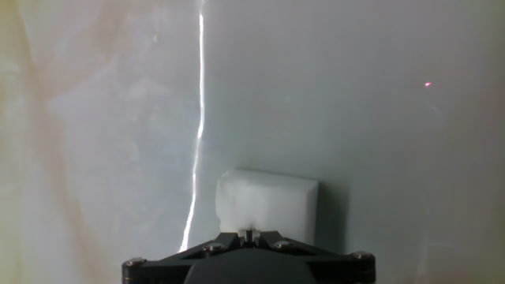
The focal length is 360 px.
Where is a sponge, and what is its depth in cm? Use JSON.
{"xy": [265, 201], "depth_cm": 23.4}
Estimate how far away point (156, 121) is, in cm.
29.3
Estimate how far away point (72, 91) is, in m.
0.32
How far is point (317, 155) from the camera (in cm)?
24.9
